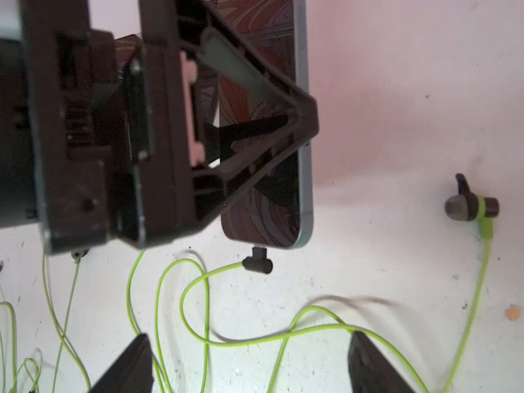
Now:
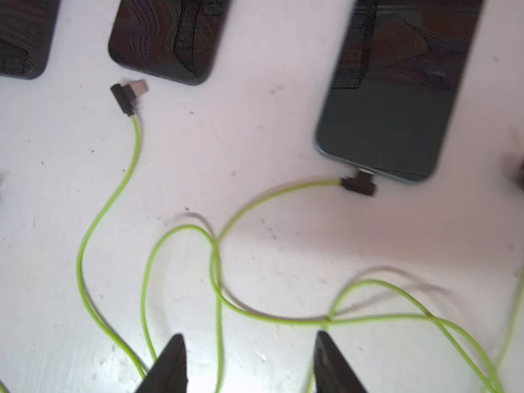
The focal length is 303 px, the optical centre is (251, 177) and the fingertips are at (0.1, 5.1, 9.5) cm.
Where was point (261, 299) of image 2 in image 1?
[236, 322]
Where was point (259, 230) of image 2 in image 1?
[236, 263]
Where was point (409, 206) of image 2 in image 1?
[351, 239]
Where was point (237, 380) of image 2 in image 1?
[219, 388]
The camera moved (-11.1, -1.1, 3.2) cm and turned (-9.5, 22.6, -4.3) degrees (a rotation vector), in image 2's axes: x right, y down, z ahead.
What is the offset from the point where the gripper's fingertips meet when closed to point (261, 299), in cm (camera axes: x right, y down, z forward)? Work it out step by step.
In image 1: (236, 322)
Lens distortion: small
With the camera's turn undone = (236, 322) rotated by (9.5, -22.6, 4.3) degrees = (102, 270)
Disparity in x = 102 - 261 = -159 px
Pixels from centre = 102 - 251 = -149 px
Depth = (focal length × move right - pixels from centre × move ahead) / disparity = (303 × (-11.1) - (-149) × 3.2) / (-159) = (-3363.3 - (-476.8)) / (-159) = -2886.5 / (-159) = 18.2 cm
Right of the camera ≈ 0.6 cm
Down from the camera ≈ 6.8 cm
From the fingertips = (right, down, depth) - fingertips = (0.6, 6.8, 18.2) - (0.1, 5.1, 9.5) = (0.5, 1.7, 8.7) cm
Would the fingertips close on that exact spot? no
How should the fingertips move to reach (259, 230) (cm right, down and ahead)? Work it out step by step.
In image 1: (236, 263)
Lens distortion: small
With the camera's turn undone = (236, 263) rotated by (9.5, -22.6, 4.3) degrees = (104, 210)
Disparity in x = 104 - 259 = -155 px
Pixels from centre = 104 - 251 = -147 px
Depth = (focal length × move right - pixels from centre × move ahead) / disparity = (303 × (-11.1) - (-147) × 3.2) / (-155) = (-3363.3 - (-470.4)) / (-155) = -2892.9 / (-155) = 18.7 cm
Right of the camera ≈ 0.5 cm
Down from the camera ≈ 3.0 cm
From the fingertips = (right, down, depth) - fingertips = (0.5, 3.0, 18.7) - (0.1, 5.1, 9.5) = (0.4, -2.1, 9.2) cm
Would the fingertips close on that exact spot? no
